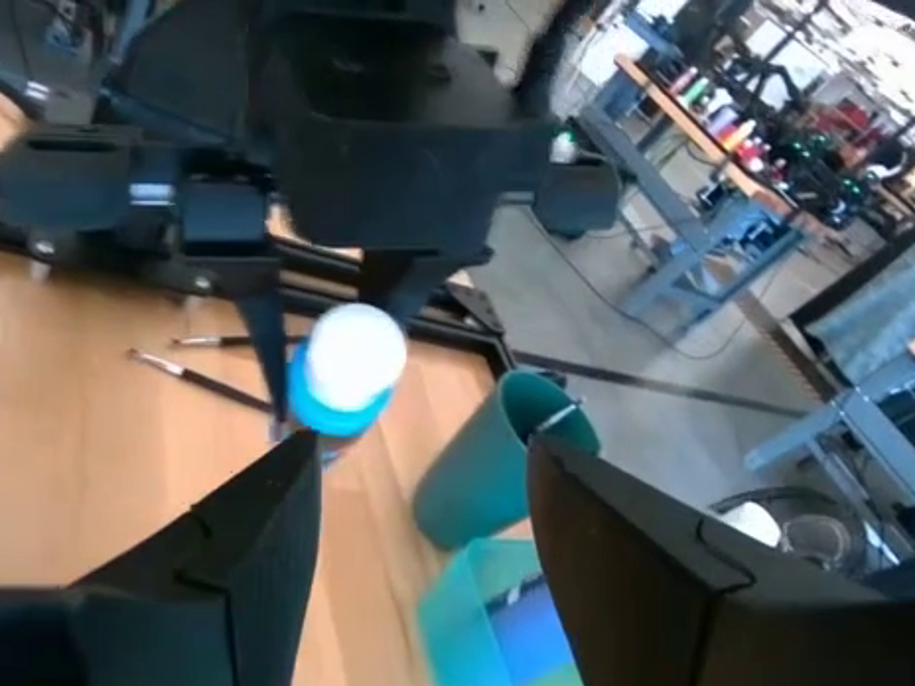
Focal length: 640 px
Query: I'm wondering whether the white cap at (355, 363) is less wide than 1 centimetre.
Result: nope
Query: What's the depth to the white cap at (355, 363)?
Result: 17.8 centimetres
